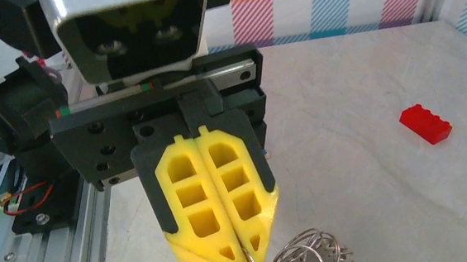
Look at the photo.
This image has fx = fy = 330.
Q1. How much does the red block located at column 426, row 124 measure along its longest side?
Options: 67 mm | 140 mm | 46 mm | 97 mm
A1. 67 mm

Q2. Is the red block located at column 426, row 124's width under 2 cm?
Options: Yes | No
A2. No

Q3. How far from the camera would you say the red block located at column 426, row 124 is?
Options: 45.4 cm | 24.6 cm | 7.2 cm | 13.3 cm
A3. 45.4 cm

